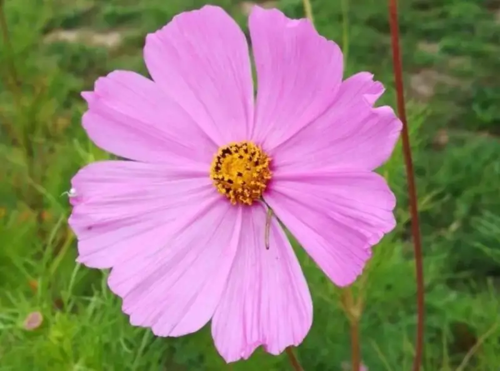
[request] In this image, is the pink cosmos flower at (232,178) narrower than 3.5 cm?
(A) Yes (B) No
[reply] B
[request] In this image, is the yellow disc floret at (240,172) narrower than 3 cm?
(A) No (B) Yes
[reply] B
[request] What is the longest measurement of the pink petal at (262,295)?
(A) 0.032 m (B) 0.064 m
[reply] A
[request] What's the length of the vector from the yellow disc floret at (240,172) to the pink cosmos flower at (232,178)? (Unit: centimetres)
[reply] 0.5 cm
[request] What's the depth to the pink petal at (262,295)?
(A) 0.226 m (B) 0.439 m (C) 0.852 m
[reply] A
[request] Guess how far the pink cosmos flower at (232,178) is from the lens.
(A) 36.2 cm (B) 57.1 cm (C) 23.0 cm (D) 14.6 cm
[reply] C
